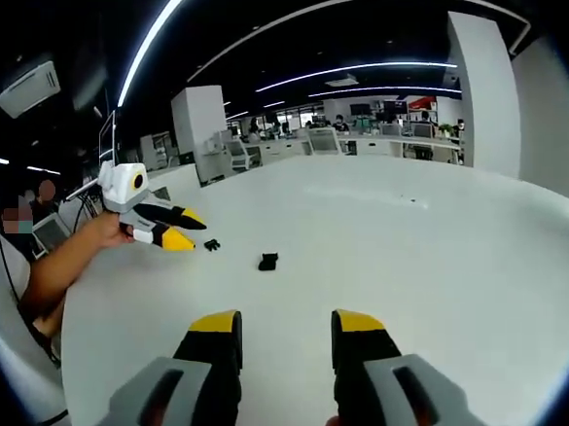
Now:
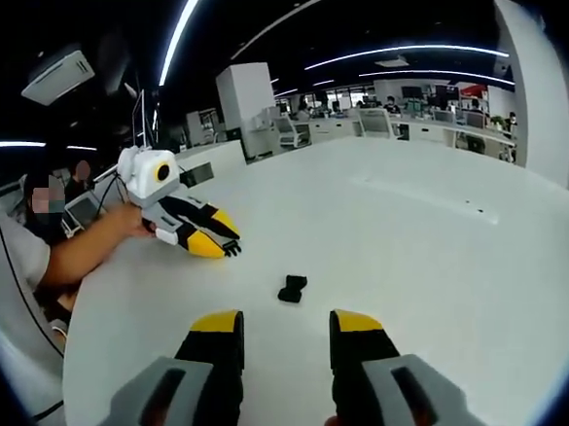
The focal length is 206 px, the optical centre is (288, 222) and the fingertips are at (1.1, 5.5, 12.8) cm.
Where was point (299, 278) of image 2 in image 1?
[272, 255]
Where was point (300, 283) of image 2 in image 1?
[273, 258]
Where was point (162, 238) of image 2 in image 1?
[139, 239]
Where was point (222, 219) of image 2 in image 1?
[190, 215]
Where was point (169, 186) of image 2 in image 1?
[143, 193]
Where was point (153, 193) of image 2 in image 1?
[130, 199]
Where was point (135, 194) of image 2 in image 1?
[115, 201]
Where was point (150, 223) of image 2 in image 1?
[127, 226]
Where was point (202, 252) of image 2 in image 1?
[176, 247]
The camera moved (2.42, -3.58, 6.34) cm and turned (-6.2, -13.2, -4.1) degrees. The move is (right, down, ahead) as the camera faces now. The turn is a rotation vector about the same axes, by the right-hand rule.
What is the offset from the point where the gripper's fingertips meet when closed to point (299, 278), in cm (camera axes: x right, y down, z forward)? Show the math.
Same point in image 1: (272, 255)
Lens distortion: small
Corrected for the turn = (272, 255) rotated by (6.2, 13.2, 4.1) degrees = (318, 233)
Parallax in y = 233 - 278 = -45 px
Pixels from centre = 233 - 222 = 11 px
Depth = (focal length · move down - pixels from centre · move ahead) / parallax = (206 · (-3.58) - 11 · 6.34) / (-45) = (-737.48 - 69.74) / (-45) = -807.22 / (-45) = 17.9 cm
Right of the camera = (x - centre x) · depth / focal length = (299 - 288) · 17.9 / 206 = 1.0 cm
Down from the camera = (y - centre y) · depth / focal length = (278 - 222) · 17.9 / 206 = 4.9 cm
From the fingertips = (right, down, depth) - fingertips = (1.0, 4.9, 17.9) - (1.1, 5.5, 12.8) = (-0.1, -0.6, 5.1) cm
Is that point where the fingertips would close? no
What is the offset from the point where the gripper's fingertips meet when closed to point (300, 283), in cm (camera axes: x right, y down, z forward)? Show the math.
Same point in image 1: (273, 258)
Lens distortion: small
Corrected for the turn = (273, 258) rotated by (6.2, 13.2, 4.1) degrees = (319, 236)
Parallax in y = 236 - 283 = -47 px
Pixels from centre = 236 - 222 = 14 px
Depth = (focal length · move down - pixels from centre · move ahead) / parallax = (206 · (-3.58) - 14 · 6.34) / (-47) = (-737.48 - 88.76) / (-47) = -826.24 / (-47) = 17.6 cm
Right of the camera ≈ 1.0 cm
Down from the camera ≈ 5.4 cm
From the fingertips = (right, down, depth) - fingertips = (1.0, 5.4, 17.6) - (1.1, 5.5, 12.8) = (-0.1, -0.1, 4.8) cm
Is that point where the fingertips would close? no
